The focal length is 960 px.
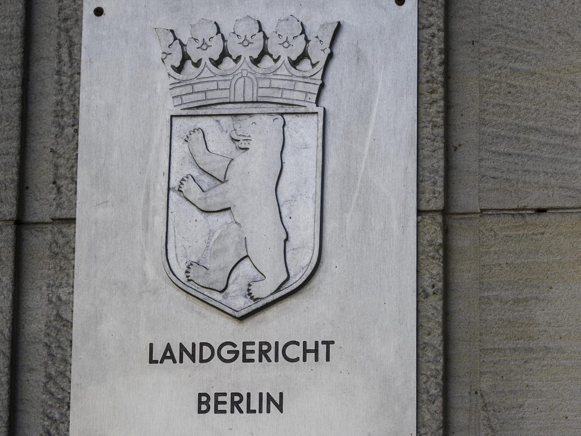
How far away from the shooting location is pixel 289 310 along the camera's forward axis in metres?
3.22

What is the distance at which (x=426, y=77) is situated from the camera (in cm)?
337

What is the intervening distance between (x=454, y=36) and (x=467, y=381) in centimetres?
121

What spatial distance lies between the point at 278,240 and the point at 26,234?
3.02ft

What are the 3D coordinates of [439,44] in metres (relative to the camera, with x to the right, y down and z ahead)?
(0.53, -0.61, 3.39)

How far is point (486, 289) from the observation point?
326 centimetres

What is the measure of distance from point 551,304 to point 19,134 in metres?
1.95

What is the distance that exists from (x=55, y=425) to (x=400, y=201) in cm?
140

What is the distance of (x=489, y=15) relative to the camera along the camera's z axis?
3433 mm

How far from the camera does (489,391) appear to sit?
3196 millimetres

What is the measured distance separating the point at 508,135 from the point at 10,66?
1.80 m

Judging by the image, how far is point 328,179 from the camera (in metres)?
3.28

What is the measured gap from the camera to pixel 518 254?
3.26 meters

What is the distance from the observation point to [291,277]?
3.22 metres

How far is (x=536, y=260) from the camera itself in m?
3.25

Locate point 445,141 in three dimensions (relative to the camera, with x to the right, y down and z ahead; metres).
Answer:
(0.54, -0.27, 3.34)

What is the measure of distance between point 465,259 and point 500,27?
84 centimetres

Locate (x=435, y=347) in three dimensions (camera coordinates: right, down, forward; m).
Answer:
(0.48, 0.43, 3.19)
